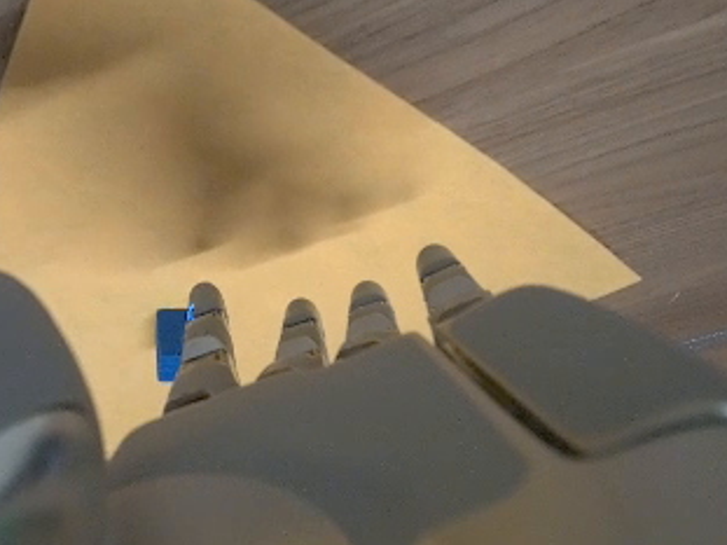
- How far into the scene is the point at (326, 146), counting from the camera? Reply in plain English.
- The point at (326, 146) appears at a camera distance of 8.7 in.
- Depth-wise, the point at (615, 24) or the point at (12, 52): which comes first? Reply in plain English.
- Between the point at (12, 52) and the point at (615, 24), the nearer to the camera turns out to be the point at (12, 52).
- Along the optical axis, what's the offset from the point at (471, 108) to the point at (489, 192)? Reply in plain English.
- From the camera, the point at (489, 192) is more distant than the point at (471, 108) by 1.5 in.
- How much farther than the point at (78, 125) is the point at (506, 73) from the camera? Reply in plain English.
- The distance from the camera to the point at (506, 73) exceeds that to the point at (78, 125) by 1.6 in.
- Calculate the distance from the point at (506, 73) to the point at (489, 192). Reply in plain English.
- Going straight from the point at (506, 73) to the point at (489, 192) covers 2.3 in.
- If you measured straight from the point at (78, 125) to the point at (326, 146) with a ruler, what would you get? Reply in plain English.
- The straight-line distance between the point at (78, 125) and the point at (326, 146) is 4.0 in.
